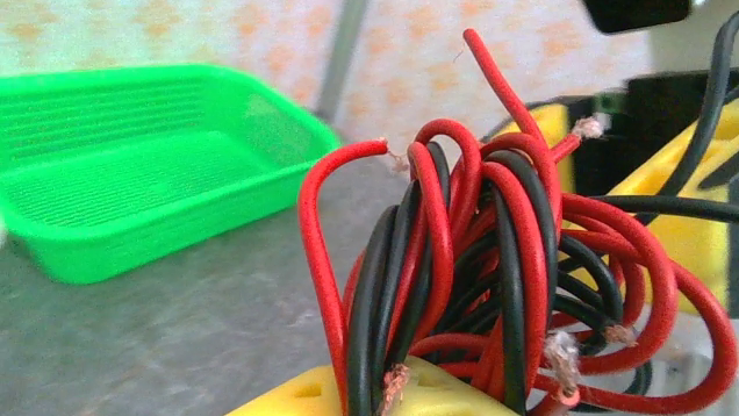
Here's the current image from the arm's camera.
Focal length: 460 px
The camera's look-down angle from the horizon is 33 deg.
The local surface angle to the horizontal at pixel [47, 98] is 79 deg.
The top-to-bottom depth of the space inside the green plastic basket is 0.093 m.
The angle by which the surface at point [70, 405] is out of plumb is 90 deg.
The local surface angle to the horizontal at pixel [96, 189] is 0 deg.
